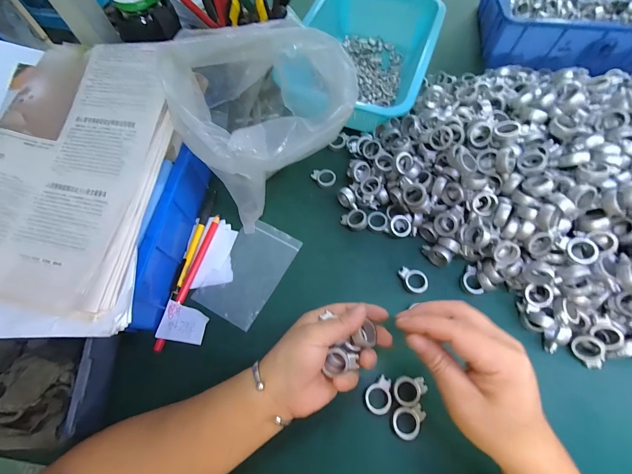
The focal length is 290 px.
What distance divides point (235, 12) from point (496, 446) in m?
0.46

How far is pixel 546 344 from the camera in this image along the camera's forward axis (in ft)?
1.02

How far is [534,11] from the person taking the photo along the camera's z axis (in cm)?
48.5

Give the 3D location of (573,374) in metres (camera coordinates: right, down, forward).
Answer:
(0.268, 0.143, 0.303)

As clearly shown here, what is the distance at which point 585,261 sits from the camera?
286mm

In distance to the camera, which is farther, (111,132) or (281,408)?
(111,132)

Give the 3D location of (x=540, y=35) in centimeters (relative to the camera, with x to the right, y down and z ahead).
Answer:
(33.1, -29.6, 42.8)

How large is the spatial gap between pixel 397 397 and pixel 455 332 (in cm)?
12.4

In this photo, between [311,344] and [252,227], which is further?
[252,227]

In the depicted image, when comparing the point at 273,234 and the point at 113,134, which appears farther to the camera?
the point at 273,234

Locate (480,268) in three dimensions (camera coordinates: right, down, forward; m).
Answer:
(0.189, 0.037, 0.334)

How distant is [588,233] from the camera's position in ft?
0.97

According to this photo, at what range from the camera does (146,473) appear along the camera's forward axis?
0.730ft

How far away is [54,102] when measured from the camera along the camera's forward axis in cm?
31.9

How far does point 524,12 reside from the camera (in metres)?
0.49

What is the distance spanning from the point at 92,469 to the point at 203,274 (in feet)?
0.62

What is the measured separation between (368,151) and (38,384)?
42.8 centimetres

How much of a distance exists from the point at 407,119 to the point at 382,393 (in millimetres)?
325

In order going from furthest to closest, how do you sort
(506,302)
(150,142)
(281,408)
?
(506,302) → (150,142) → (281,408)

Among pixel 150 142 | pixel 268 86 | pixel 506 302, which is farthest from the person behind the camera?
pixel 268 86

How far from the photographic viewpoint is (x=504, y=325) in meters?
0.33

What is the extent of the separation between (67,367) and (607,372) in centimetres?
52.8

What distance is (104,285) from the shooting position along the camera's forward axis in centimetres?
24.4
